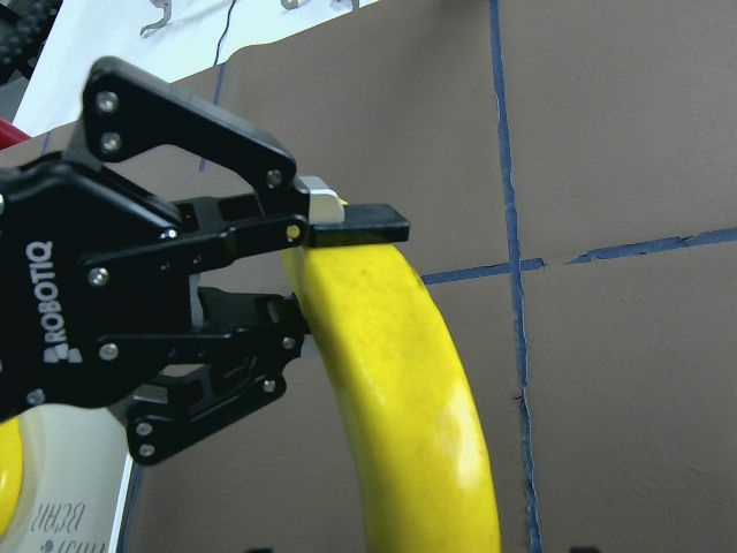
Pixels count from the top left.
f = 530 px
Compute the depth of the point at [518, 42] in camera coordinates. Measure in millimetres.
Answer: 552 mm from the camera.
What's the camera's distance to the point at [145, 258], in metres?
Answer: About 0.156 m.
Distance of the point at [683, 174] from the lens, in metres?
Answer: Approximately 0.423 m.
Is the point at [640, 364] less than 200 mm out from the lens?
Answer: No.
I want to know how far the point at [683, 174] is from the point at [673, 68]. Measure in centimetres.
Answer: About 10.9 cm.
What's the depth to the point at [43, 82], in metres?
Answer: I'd say 1.293 m.
